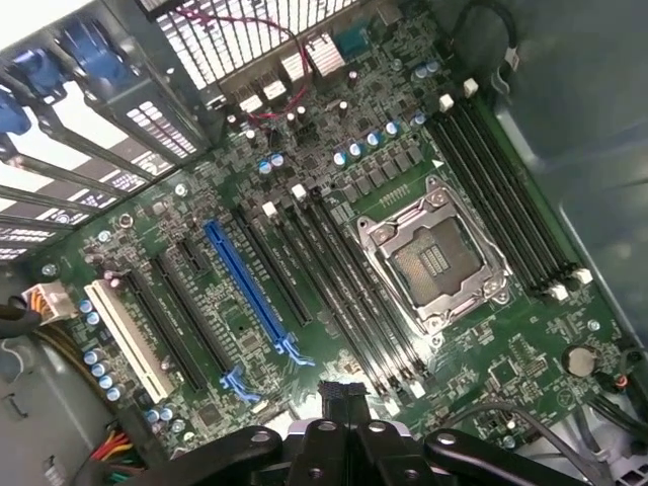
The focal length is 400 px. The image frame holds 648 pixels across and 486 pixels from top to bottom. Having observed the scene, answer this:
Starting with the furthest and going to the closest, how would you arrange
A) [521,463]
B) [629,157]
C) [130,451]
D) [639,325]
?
[639,325], [130,451], [629,157], [521,463]

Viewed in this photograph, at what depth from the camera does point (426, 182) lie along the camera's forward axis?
274 millimetres

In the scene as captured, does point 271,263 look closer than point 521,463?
No

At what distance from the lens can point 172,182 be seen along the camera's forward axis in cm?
26.8

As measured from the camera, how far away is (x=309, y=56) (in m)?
0.24

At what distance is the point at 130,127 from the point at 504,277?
0.25 meters

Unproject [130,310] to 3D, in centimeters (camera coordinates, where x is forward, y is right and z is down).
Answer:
(26.0, -12.7, 4.1)

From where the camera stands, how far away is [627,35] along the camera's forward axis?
167 mm

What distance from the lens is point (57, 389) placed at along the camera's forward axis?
0.766 ft

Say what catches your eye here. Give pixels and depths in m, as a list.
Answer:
- thin flat ram (356, 326): 0.268 m
- green motherboard (528, 354): 0.277 m

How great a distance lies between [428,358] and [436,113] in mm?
165

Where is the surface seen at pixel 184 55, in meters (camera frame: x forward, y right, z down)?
(0.192, -0.067, -0.093)

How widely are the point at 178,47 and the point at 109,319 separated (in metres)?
0.17

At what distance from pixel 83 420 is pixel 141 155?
0.16 meters

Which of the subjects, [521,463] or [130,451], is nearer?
[521,463]

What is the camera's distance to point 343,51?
26.7 centimetres

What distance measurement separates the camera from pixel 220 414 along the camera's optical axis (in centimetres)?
26.4

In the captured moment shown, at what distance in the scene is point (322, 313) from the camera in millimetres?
269
